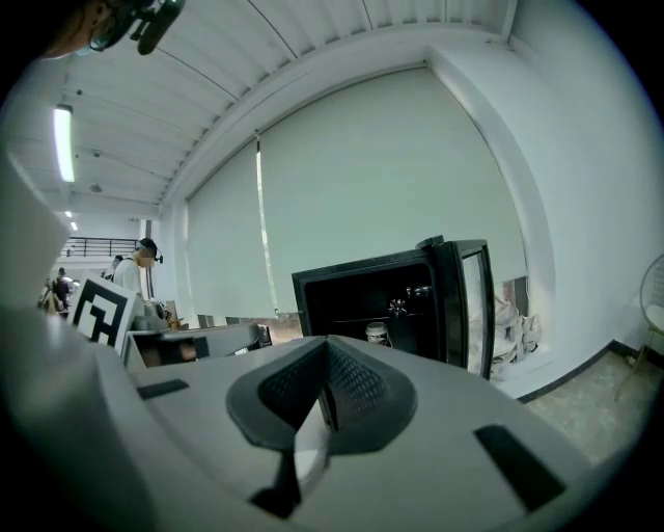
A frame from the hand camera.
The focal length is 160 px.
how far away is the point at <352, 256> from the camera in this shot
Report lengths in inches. About 37.5 in
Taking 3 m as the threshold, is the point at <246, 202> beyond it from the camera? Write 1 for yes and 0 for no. 0
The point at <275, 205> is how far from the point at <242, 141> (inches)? About 41.7 in
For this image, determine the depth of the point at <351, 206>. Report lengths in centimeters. About 94.3 cm
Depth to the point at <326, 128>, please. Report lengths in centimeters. About 99.3 cm
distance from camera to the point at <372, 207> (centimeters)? About 89.5 cm
